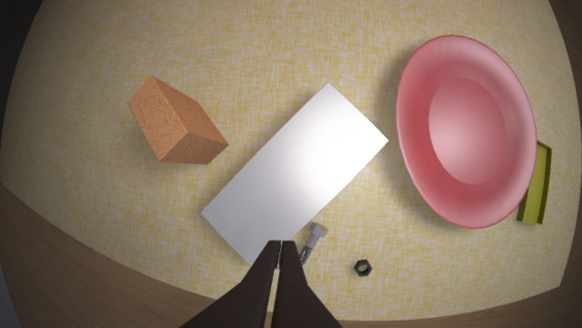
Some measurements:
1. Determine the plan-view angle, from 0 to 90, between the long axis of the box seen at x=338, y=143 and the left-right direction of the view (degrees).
45
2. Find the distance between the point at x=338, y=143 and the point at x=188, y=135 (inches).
4.9
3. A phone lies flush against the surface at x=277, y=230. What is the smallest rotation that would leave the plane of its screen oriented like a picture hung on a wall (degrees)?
90
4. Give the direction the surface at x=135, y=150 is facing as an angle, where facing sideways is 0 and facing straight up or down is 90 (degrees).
90
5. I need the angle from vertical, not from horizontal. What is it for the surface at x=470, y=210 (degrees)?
62
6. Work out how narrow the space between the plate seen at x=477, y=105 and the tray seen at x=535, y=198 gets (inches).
0.5
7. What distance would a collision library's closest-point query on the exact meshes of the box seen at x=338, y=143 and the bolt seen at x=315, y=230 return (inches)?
0.2
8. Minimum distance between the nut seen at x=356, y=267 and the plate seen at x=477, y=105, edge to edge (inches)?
3.2
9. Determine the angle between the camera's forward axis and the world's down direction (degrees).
6
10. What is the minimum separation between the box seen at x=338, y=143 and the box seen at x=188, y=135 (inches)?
1.3
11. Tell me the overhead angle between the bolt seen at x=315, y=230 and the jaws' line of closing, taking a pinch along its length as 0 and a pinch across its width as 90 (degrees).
64
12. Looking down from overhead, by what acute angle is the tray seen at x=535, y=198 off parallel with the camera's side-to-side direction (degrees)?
78
